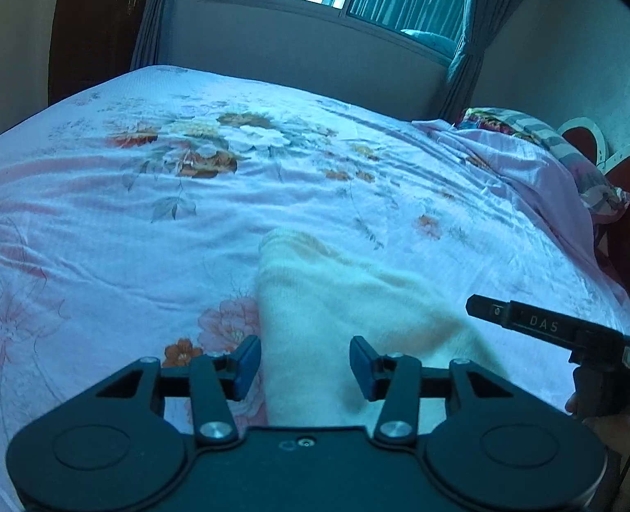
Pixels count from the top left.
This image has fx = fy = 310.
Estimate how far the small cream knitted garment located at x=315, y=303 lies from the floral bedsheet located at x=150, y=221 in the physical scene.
about 0.208 m
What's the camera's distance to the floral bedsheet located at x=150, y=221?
about 0.297 m
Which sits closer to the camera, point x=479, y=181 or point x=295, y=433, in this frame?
point x=295, y=433
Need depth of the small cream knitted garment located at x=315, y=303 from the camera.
about 0.218 m
